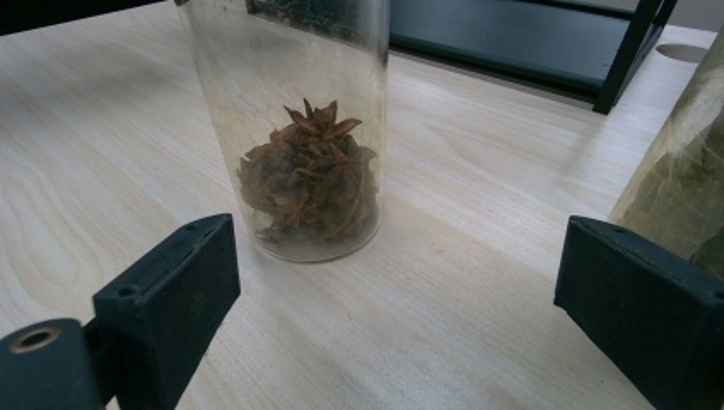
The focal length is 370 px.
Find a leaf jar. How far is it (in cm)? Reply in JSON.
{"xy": [291, 55], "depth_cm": 10.5}
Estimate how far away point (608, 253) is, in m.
0.078
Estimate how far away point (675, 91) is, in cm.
27.5
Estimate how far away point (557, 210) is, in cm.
18.1
